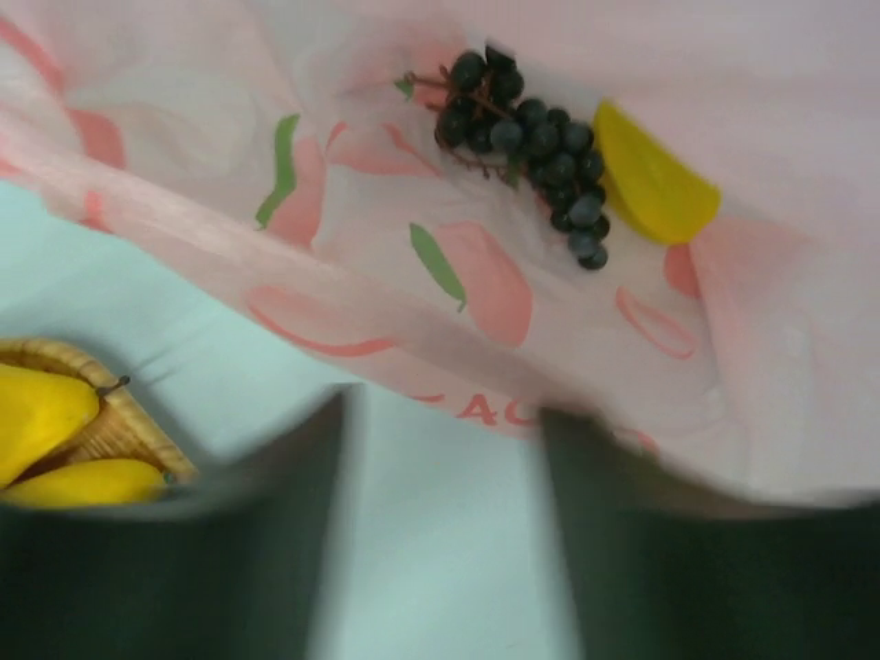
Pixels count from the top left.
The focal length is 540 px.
Input: How much jaw opening does the yellow fruit at 659,190 require?
(A) 4.0 inches
(B) 2.6 inches
(C) 1.7 inches
(D) 6.0 inches
Output: C
Input: Need to know how long the yellow fruit at 659,190 is before moving on.
(A) 6.1 inches
(B) 3.3 inches
Output: B
Input: what is distance of the woven tray at 103,431 to the camera
(A) 6.2 inches
(B) 20.3 inches
(C) 11.2 inches
Output: C
Input: What's the z-distance of the yellow fruit at 659,190 from the camera?
(A) 17.7 inches
(B) 12.5 inches
Output: B
